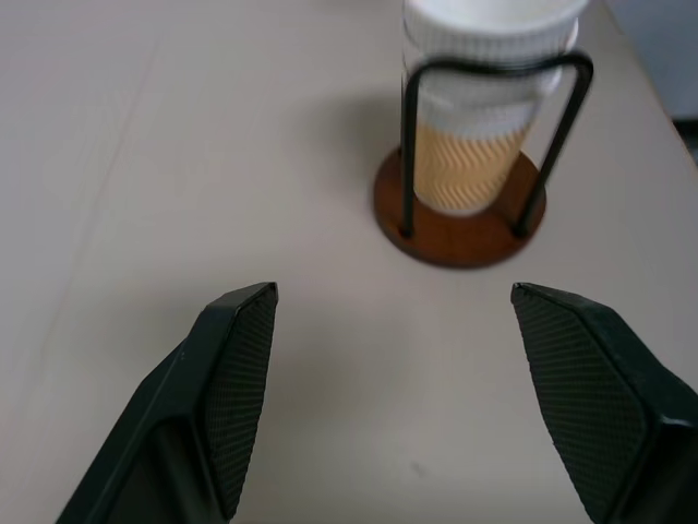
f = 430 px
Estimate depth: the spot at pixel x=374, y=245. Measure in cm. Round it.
26 centimeters.

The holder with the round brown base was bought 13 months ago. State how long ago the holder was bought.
13 months ago

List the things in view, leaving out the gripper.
Paper cups, a holder with a round brown base and black frame, a pale tabletop

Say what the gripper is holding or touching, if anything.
The gripper is open and isn't holding anything.

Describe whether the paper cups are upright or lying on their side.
The paper cups are upright, stacked in the holder.

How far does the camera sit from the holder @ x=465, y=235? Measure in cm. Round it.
24 centimeters.

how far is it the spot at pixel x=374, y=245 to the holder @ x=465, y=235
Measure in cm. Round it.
5 centimeters.

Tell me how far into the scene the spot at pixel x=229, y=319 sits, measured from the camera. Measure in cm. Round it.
7 centimeters.

